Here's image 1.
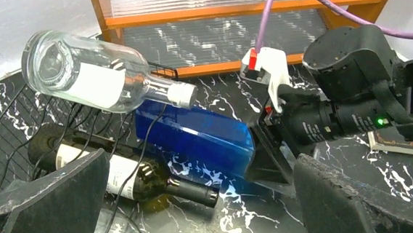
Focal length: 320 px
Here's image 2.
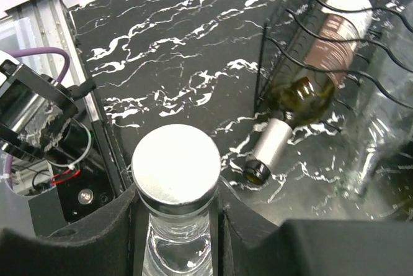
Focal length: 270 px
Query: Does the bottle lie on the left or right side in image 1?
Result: left
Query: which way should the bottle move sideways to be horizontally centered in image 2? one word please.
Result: left
